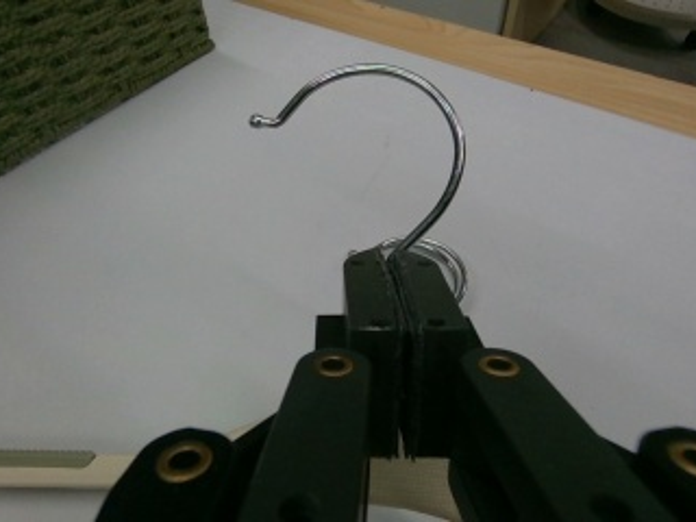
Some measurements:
Question: is point (196, 201) further away than 30 cm from cam
Return a boolean.
Answer: False

Question: which of point (651, 68) and point (433, 438) does the camera see from farther away
Answer: Looks like point (651, 68).

Question: Tell me which of point (81, 70) and point (670, 320) sits nearer to the lens.
Answer: It's point (670, 320).

Question: camera to point (340, 192) distance pls
Measure in centimetres. Roughly is fine.
Answer: Around 25 cm.

Question: From where this photo was taken, how far away is point (457, 48) (centimetres)? Roughly is fine.
Answer: That's 37 cm.

Question: Can you estimate how far point (670, 320) is from point (340, 192) (centimetres)? Roughly is fine.
Answer: That's roughly 16 cm.

Question: For the log: distance between point (81, 70) and point (196, 201) (centimetres)? Roughly is fine.
Answer: Somewhere around 12 cm.

